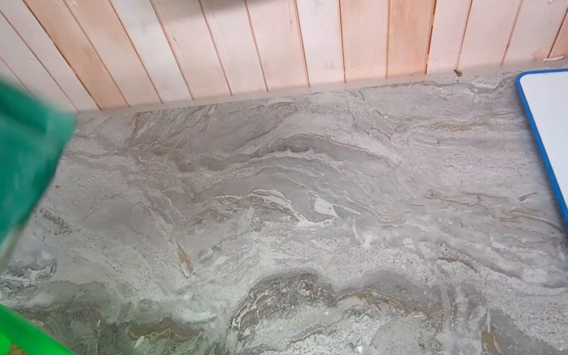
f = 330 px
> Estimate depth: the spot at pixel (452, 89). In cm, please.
48.7 centimetres.
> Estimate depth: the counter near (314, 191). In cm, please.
43.2 centimetres.
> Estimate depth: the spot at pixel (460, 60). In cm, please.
51.5 centimetres.
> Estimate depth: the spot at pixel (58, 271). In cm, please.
45.4 centimetres.
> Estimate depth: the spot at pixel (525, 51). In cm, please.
49.1 centimetres.
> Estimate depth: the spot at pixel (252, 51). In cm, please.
56.4 centimetres.
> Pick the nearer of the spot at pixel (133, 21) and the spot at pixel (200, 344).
The spot at pixel (200, 344).
